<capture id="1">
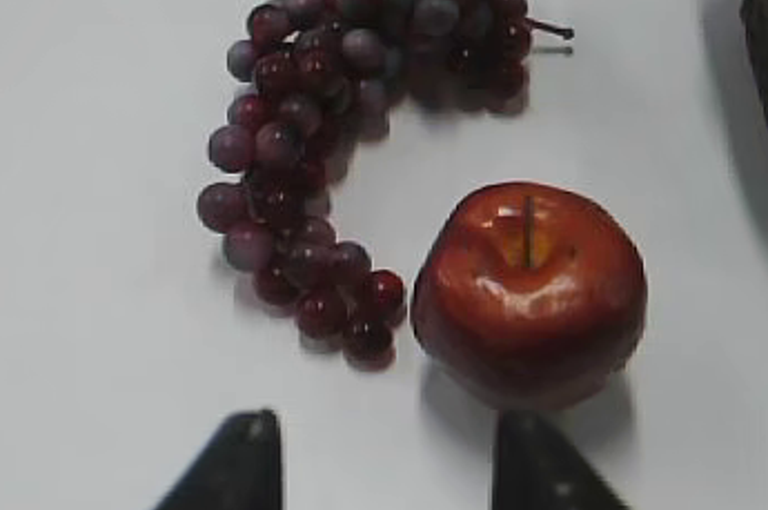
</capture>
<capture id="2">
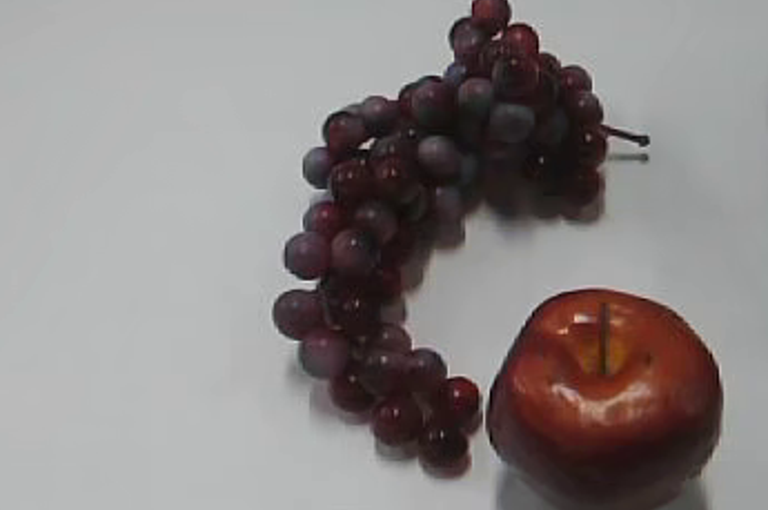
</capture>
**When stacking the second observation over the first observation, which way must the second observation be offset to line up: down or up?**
Up.

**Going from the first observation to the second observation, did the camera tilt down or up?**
Up.

